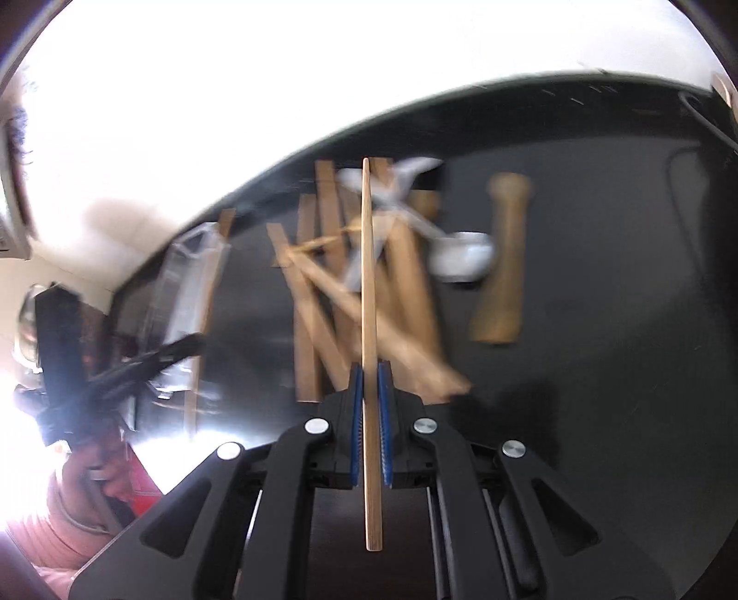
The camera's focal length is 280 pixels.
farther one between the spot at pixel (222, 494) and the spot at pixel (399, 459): the spot at pixel (399, 459)
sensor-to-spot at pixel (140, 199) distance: 0.414 m
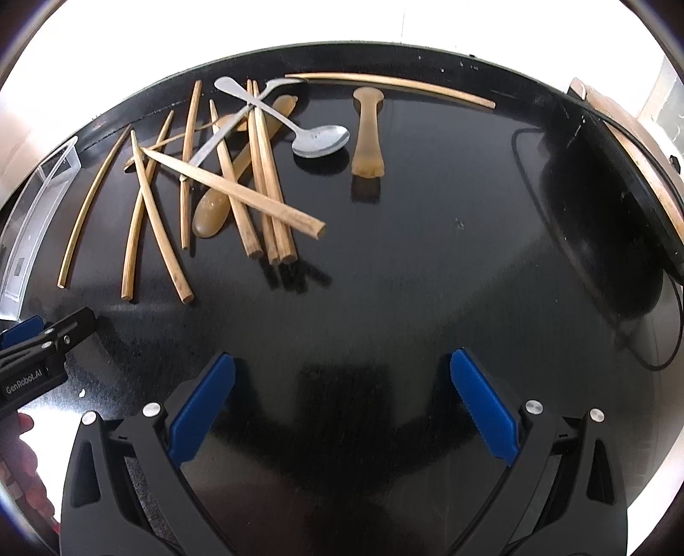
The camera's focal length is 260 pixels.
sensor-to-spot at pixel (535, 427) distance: 0.055 m
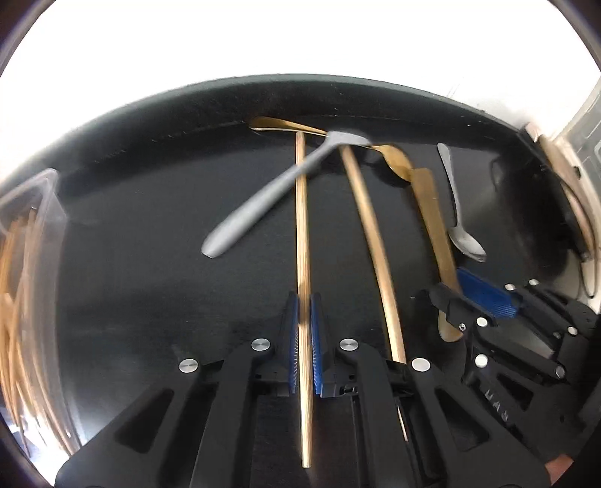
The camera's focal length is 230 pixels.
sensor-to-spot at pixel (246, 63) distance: 0.167 m
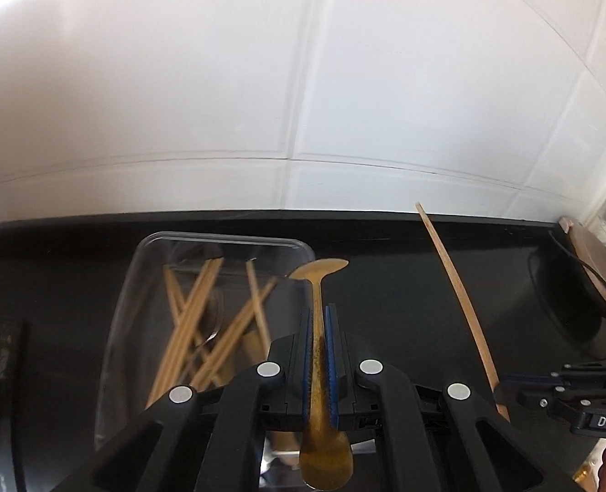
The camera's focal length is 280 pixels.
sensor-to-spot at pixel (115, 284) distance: 0.317 m
